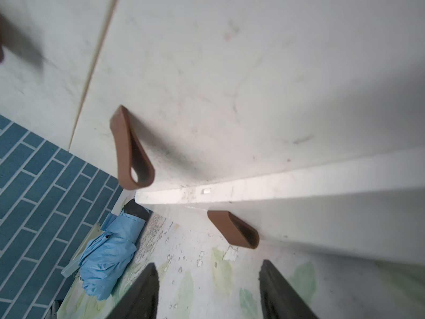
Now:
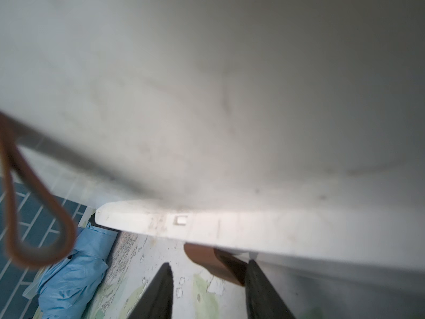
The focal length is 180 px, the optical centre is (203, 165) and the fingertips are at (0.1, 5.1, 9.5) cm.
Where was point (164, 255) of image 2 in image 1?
[187, 235]
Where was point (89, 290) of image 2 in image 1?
[120, 266]
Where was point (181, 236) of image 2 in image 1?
[206, 200]
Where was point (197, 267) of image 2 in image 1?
[215, 241]
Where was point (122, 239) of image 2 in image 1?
[149, 227]
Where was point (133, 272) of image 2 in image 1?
[159, 251]
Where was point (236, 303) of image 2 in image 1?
[246, 265]
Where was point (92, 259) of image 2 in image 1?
[124, 241]
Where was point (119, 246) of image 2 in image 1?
[146, 232]
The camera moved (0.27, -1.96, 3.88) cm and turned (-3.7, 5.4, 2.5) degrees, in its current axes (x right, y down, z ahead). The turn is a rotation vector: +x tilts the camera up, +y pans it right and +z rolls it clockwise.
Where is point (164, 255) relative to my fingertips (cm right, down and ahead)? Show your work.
In image 1: (187, 235)
Lens distortion: small
Corrected for the turn = (187, 235) rotated by (3.7, -5.4, -2.5) degrees = (173, 224)
Parallax in y = 224 - 255 = -31 px
Pixels from centre = 224 - 165 = 59 px
Depth = (focal length × move down - pixels from centre × move ahead) / parallax = (180 × (-1.96) - 59 × 3.88) / (-31) = (-352.8 - 228.92) / (-31) = -581.72 / (-31) = 18.8 cm
Right of the camera ≈ -4.1 cm
Down from the camera ≈ 8.7 cm
Offset = (right, down, depth) - fingertips = (-4.1, 8.7, 18.8) - (0.1, 5.1, 9.5) = (-4.2, 3.6, 9.3) cm
Between the fingers? no
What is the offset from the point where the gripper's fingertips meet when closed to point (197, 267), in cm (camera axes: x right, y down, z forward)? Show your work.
In image 1: (215, 241)
Lens distortion: small
Corrected for the turn = (215, 241) rotated by (3.7, -5.4, -2.5) degrees = (201, 227)
Parallax in y = 227 - 267 = -40 px
Pixels from centre = 227 - 165 = 62 px
Depth = (focal length × move down - pixels from centre × move ahead) / parallax = (180 × (-1.96) - 62 × 3.88) / (-40) = (-352.8 - 240.56) / (-40) = -593.36 / (-40) = 14.8 cm
Right of the camera ≈ -0.5 cm
Down from the camera ≈ 7.8 cm
Offset = (right, down, depth) - fingertips = (-0.5, 7.8, 14.8) - (0.1, 5.1, 9.5) = (-0.6, 2.7, 5.3) cm
Between the fingers? no
